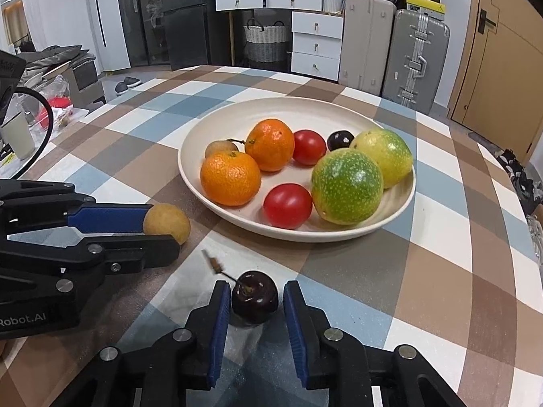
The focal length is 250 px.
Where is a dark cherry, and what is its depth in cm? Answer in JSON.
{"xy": [254, 297], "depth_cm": 12.3}
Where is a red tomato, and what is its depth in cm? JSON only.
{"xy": [287, 203], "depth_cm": 15.8}
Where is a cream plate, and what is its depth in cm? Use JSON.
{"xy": [234, 120], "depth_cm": 25.9}
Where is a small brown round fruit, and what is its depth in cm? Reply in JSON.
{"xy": [164, 219], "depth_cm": 14.1}
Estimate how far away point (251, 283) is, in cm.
12.7
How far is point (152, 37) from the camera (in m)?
2.16
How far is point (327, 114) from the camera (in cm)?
27.0
